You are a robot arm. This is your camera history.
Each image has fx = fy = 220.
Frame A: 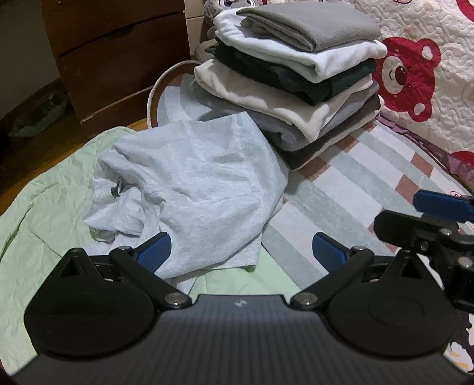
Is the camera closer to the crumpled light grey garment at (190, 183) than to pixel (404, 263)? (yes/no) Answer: no
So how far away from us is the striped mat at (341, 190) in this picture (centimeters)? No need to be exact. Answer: 39cm
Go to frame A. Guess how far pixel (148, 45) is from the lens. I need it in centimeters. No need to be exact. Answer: 44cm
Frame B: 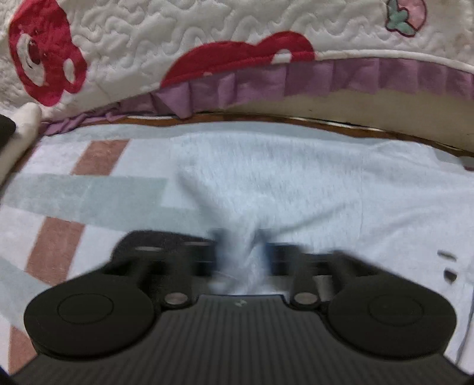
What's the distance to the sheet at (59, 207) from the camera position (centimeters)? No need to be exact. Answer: 18cm
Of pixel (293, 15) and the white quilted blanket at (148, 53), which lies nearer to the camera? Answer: pixel (293, 15)
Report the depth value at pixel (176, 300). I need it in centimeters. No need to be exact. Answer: 6cm
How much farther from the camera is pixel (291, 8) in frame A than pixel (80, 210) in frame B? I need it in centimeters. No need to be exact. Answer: 9cm
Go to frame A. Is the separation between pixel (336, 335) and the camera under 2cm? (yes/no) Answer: no
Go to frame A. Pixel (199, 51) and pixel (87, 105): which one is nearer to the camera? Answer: pixel (87, 105)
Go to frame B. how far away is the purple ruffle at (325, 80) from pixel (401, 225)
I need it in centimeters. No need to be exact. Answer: 19cm
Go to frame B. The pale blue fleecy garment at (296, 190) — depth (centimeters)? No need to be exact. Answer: 20cm
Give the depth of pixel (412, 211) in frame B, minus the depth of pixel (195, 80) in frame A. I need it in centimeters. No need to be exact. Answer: -23cm
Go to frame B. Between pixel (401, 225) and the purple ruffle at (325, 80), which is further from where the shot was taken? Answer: the purple ruffle at (325, 80)
